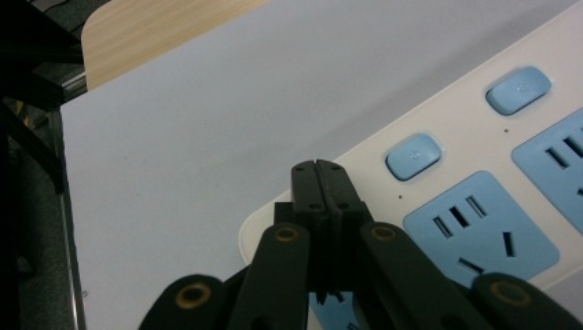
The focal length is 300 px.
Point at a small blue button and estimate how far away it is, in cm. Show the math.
Location: (523, 87)
Edge pixels: (493, 106), (544, 74)
Size in pixels = √((544 − 493)² + (106 − 74)²) = 60 px
Actual size ≈ 1.9 cm
Distance from the camera = focal length × actual size / size in pixels = 300 × 1.9 / 60 = 9.5 cm
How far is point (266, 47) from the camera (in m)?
0.172
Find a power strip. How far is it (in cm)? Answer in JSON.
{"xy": [498, 124], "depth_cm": 10.2}
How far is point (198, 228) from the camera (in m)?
0.155
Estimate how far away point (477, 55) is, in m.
0.140
